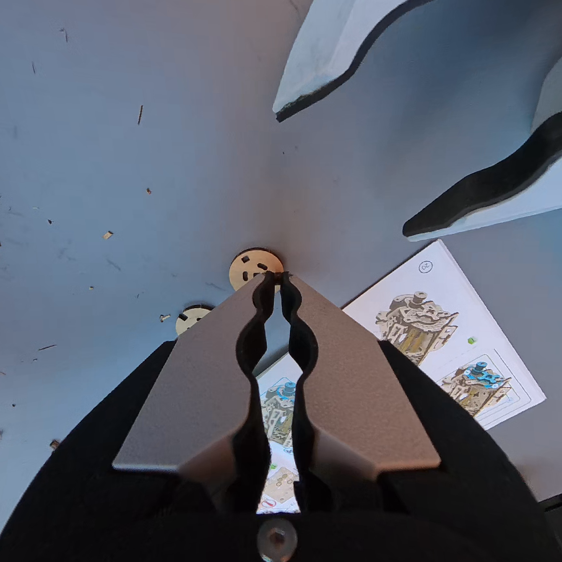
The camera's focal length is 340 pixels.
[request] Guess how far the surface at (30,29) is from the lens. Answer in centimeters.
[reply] 11.9
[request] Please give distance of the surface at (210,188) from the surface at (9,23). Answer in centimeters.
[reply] 8.0
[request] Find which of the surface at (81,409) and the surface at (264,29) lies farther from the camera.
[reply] surface at (81,409)
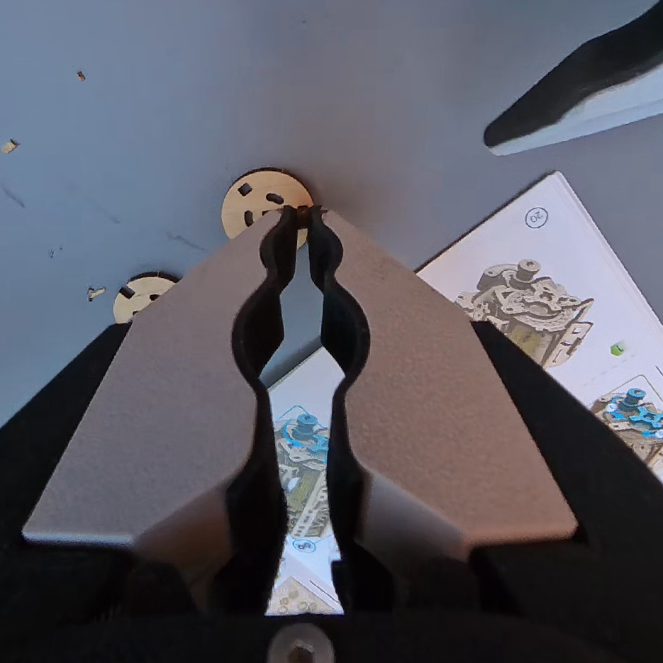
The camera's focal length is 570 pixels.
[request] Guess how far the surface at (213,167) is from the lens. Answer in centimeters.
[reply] 15.0
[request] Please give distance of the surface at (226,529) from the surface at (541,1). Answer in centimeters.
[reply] 13.8
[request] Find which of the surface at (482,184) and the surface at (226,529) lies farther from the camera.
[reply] surface at (482,184)
